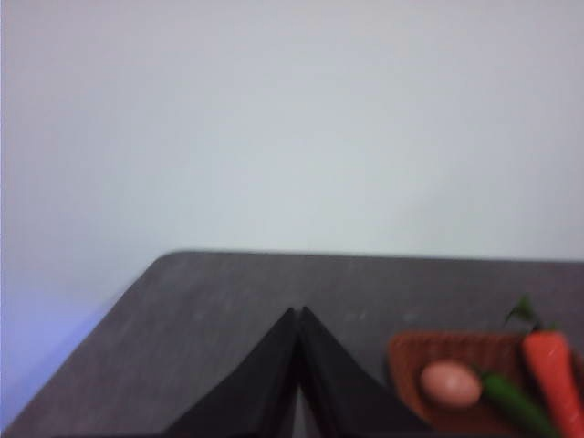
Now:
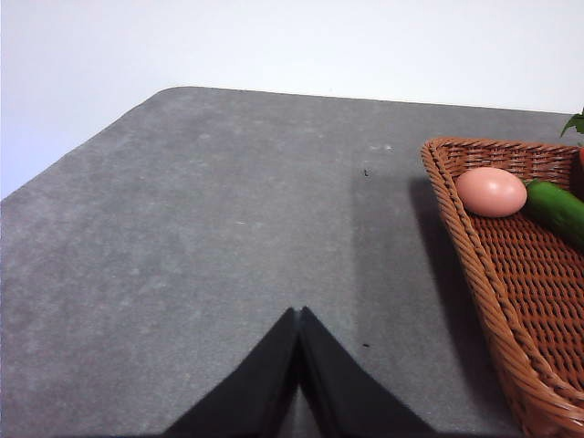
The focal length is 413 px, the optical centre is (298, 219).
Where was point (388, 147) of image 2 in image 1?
[363, 315]
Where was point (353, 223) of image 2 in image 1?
hidden
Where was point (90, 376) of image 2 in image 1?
out of view
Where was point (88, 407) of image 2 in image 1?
out of view
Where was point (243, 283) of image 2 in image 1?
out of view
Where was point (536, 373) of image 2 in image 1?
out of view
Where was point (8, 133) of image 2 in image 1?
[12, 299]
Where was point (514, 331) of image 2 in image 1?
out of view
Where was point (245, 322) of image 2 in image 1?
out of view
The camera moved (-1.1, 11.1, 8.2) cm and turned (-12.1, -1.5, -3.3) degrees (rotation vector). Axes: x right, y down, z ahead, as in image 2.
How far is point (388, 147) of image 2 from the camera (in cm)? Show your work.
In image 1: (363, 315)
Lens distortion: small
With the camera's turn undone = (363, 315) rotated by (12.1, 1.5, 3.3) degrees = (369, 230)
Parallax in y = 230 - 147 = 83 px
Pixels from centre = 230 - 219 = 11 px
Depth = (focal length × move down - pixels from centre × move ahead) / parallax = (413 × 11.1 - 11 × 8.2) / 83 = (4584.3 - 90.2) / 83 = 4494.1 / 83 = 54.1 cm
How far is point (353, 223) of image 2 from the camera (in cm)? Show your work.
In image 1: hidden, so can't triangulate
Depth ≈ 38.5 cm
